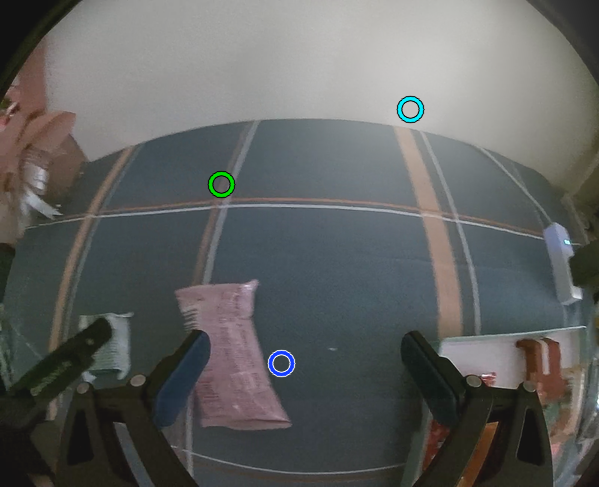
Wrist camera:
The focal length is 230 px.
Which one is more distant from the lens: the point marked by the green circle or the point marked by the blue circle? The point marked by the green circle.
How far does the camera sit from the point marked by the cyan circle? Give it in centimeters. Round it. Roughly 24cm.
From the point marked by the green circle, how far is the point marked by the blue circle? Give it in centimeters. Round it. Roughly 18cm.
